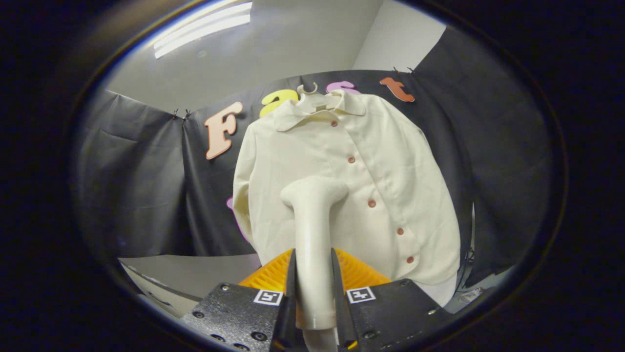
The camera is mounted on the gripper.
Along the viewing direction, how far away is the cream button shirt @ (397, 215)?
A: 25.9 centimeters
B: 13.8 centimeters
A
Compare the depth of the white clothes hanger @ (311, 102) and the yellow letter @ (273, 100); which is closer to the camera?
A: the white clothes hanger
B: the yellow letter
A
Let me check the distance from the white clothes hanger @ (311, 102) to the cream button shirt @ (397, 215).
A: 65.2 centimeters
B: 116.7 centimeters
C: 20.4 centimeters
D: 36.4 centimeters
D
